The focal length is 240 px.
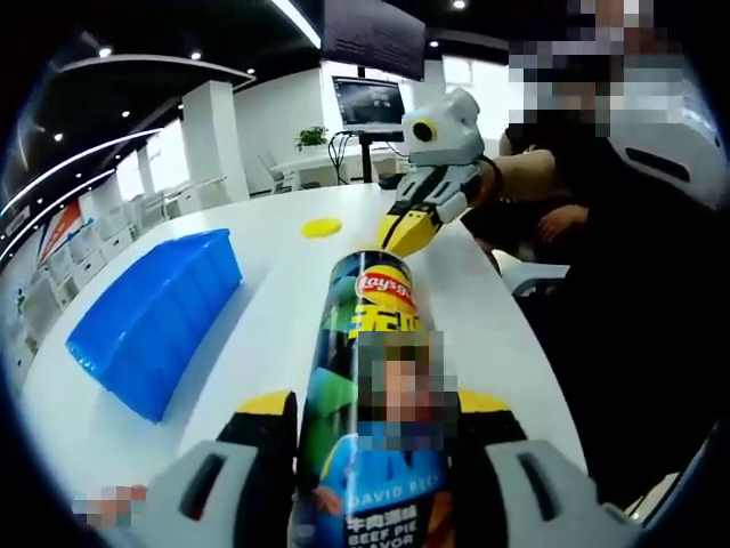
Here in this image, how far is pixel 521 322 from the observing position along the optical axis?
0.189m

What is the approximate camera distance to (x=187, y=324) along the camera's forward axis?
0.173 m

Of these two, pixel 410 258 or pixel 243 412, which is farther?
pixel 410 258

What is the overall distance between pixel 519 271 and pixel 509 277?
2.7 centimetres

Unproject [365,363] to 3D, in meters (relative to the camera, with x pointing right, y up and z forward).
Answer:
(-0.003, -0.035, 0.094)

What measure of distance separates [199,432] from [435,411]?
6.65 inches

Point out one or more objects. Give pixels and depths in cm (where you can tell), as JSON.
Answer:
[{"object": "monitor", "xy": [367, 102], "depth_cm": 75.9}, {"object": "yellow lid", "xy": [322, 225], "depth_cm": 41.5}, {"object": "white table", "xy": [274, 331], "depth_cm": 20.7}, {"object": "blue box", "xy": [154, 313]}]

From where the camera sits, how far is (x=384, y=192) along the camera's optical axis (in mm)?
598

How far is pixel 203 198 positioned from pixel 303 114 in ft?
8.536

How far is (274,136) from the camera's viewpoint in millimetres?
3999

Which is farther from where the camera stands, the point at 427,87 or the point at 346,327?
the point at 427,87

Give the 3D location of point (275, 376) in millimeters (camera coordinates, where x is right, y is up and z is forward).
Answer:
(-75, -76, 165)

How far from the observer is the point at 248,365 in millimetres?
173

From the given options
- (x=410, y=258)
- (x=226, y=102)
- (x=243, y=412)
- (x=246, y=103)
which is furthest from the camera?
(x=246, y=103)

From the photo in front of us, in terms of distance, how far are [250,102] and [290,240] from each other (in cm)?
535.7

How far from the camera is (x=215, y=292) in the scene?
0.222 meters

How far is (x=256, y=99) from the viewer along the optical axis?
3518mm

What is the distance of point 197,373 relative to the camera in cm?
16.1
